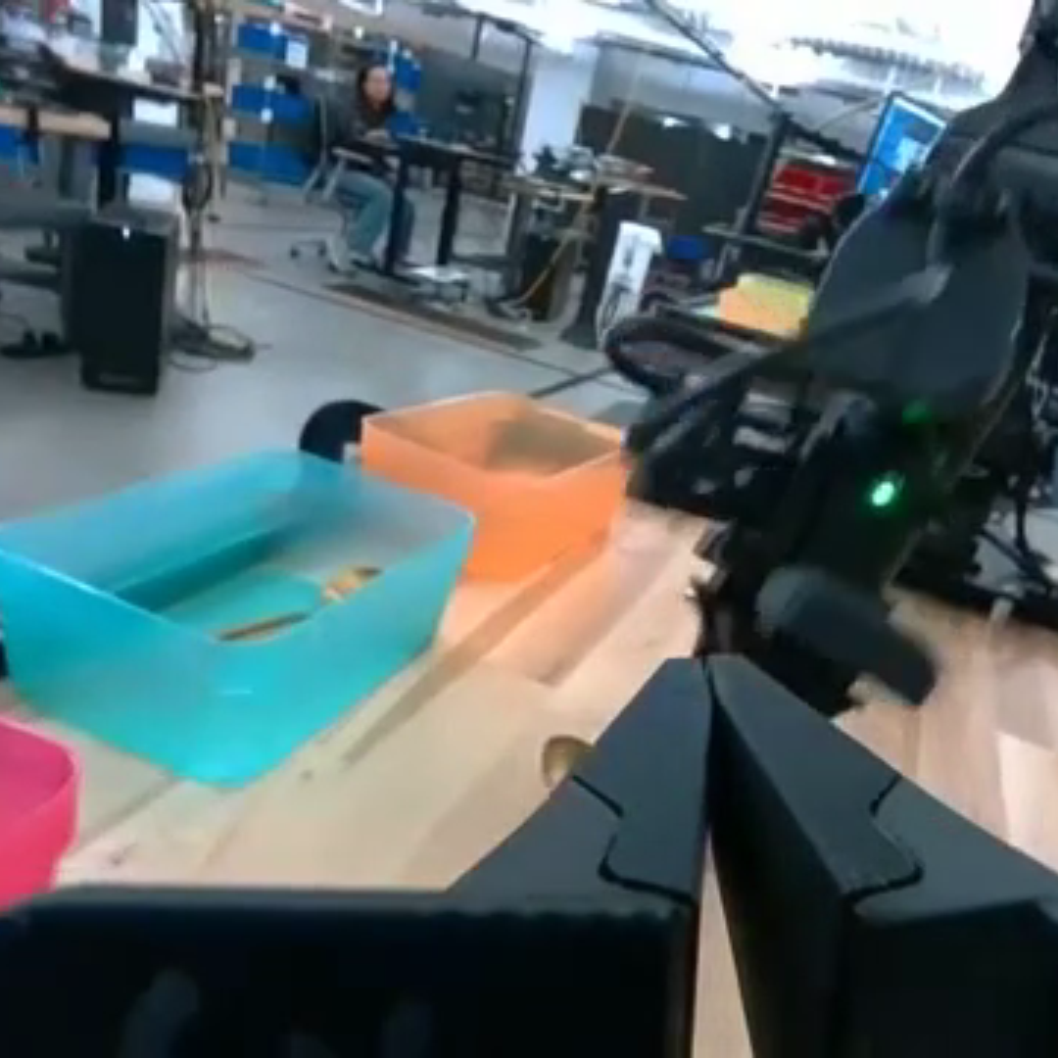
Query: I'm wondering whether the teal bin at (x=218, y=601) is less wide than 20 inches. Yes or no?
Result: Yes
